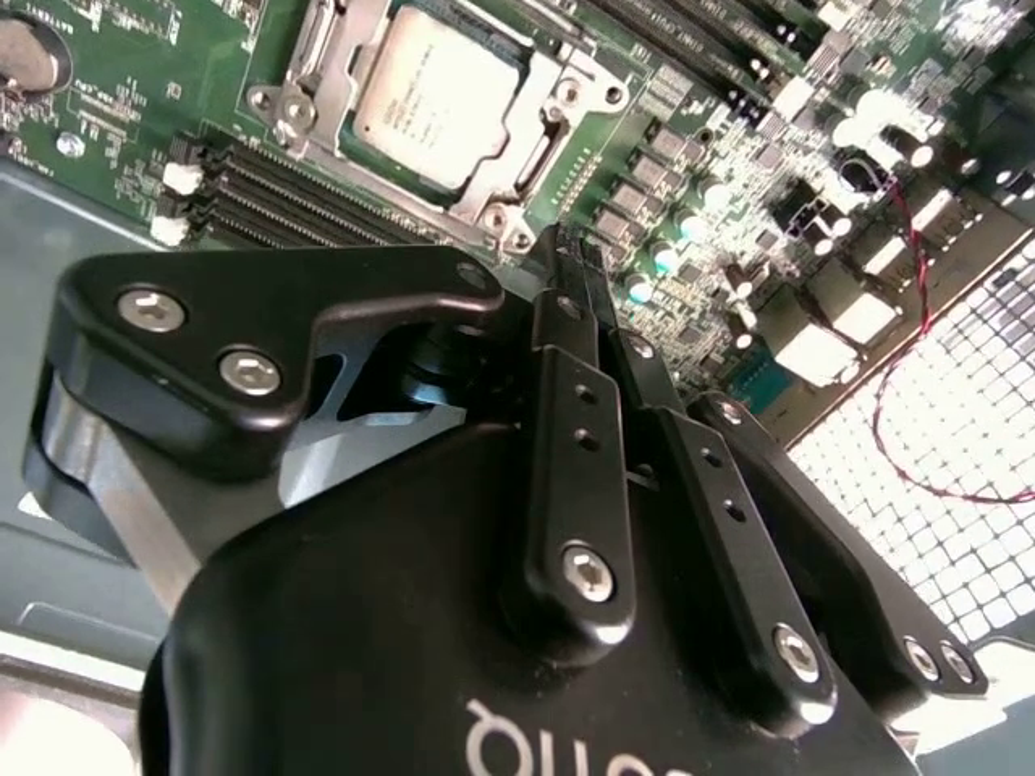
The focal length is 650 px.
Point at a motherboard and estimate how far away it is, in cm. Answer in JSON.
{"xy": [731, 144], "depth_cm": 20.6}
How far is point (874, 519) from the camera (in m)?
0.190
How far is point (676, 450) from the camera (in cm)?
10.0
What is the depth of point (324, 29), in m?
0.184
